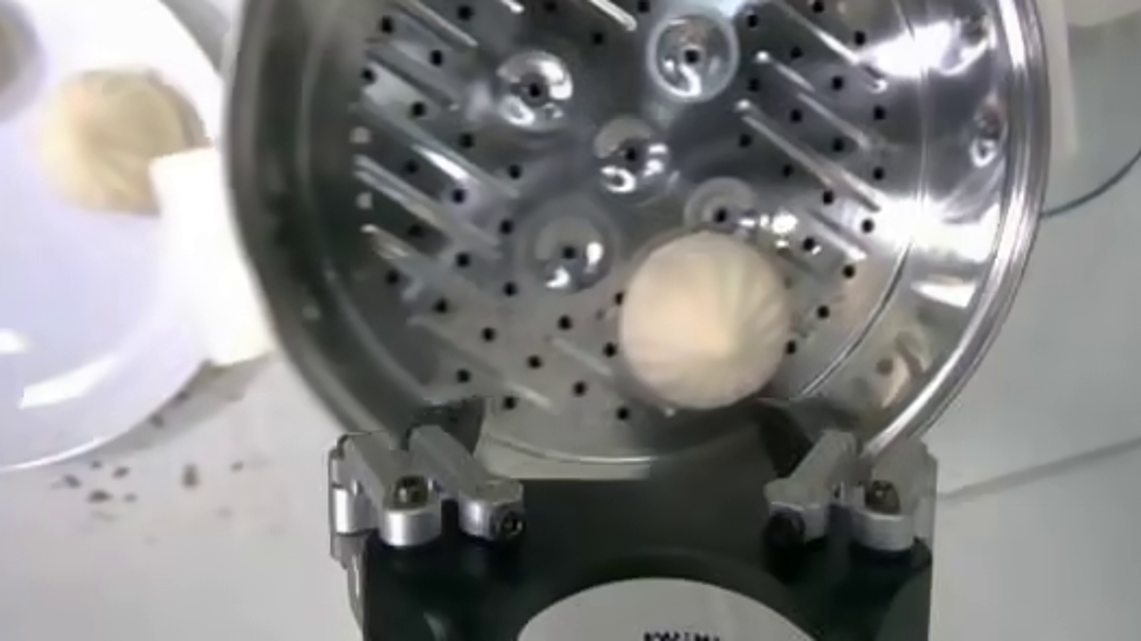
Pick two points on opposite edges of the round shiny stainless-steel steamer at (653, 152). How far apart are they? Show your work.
Actual size: about 29.2 cm
Opposite edges: (231, 152), (1044, 152)
Size in pixels = 1044 - 231 = 813 px
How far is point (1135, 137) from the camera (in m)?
0.530
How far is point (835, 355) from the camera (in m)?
0.343
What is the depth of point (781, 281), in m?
0.306
